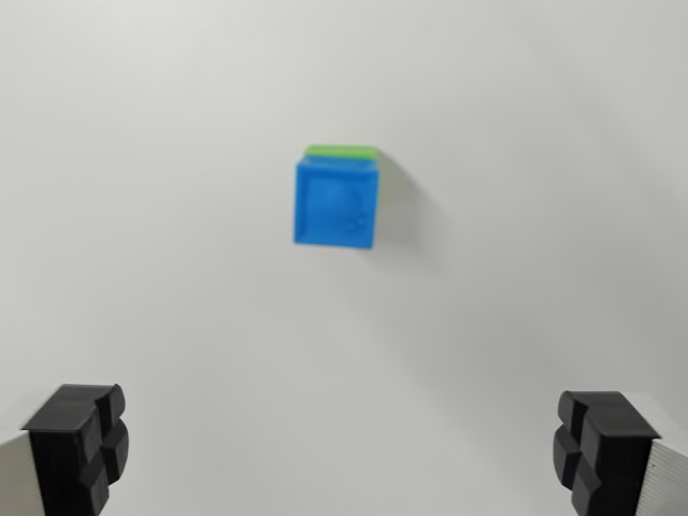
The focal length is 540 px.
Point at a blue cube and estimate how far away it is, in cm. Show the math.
Location: (335, 187)
Edge pixels: (296, 199), (375, 204)
Span in the image = √((375 − 296)² + (204 − 199)²) = 79 px
Physical span ≈ 5.2 cm
Depth = focal length × physical span ÷ span in the image = 540 × 5.2 ÷ 79 = 35.5 cm
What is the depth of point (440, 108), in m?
0.440
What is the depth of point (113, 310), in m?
0.486
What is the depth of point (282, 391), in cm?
50.8
